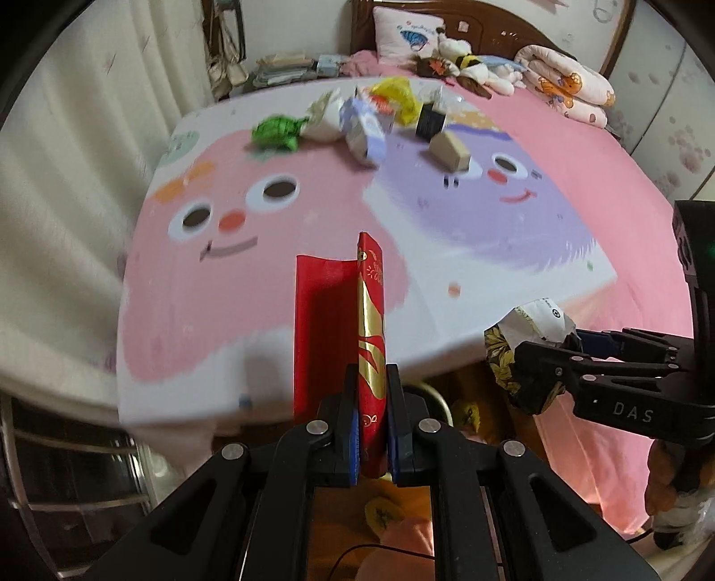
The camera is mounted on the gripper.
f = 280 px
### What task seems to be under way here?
Wrappers and other small items seem to be getting picked up and cleared from a table.

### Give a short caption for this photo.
Gripper holding a red and gold packet

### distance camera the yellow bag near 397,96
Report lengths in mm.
approx. 361 mm

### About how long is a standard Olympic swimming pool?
A standard Olympic swimming pool is 50 metres long.

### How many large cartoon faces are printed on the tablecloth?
There are two large cartoon faces on the tablecloth.

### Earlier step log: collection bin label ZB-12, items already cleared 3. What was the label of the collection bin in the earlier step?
The collection bin's label was ZB-12.

